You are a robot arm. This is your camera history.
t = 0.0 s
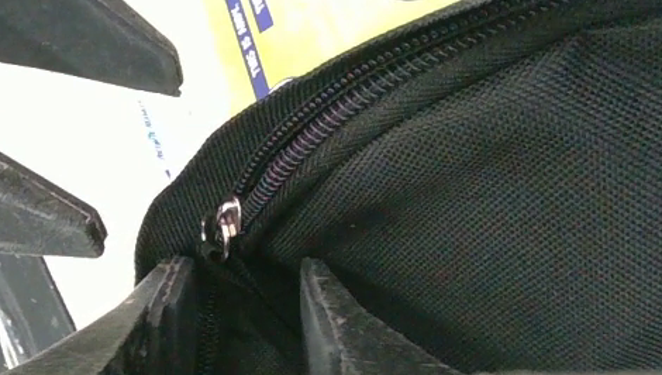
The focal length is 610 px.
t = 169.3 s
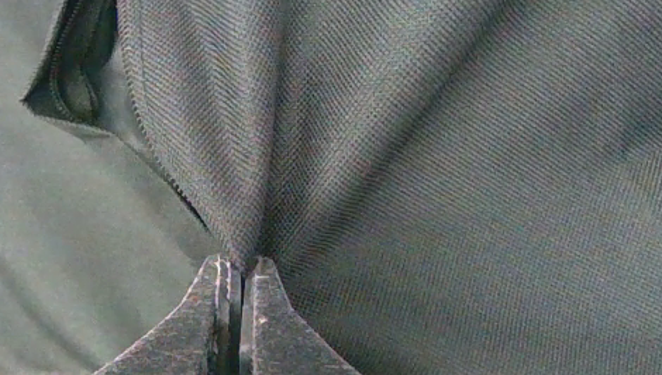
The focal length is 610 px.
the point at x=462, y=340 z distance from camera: 7.0 inches
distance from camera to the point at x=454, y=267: 6.8 inches
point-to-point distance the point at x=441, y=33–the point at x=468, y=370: 3.8 inches
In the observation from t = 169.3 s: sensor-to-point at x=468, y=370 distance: 7.1 inches
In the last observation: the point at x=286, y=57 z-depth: 6.2 inches
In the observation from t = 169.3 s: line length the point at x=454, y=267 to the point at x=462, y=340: 0.9 inches
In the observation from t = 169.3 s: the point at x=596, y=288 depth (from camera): 6.5 inches
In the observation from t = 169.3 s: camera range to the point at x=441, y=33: 5.8 inches
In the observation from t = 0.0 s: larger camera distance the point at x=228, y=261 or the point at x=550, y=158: the point at x=228, y=261
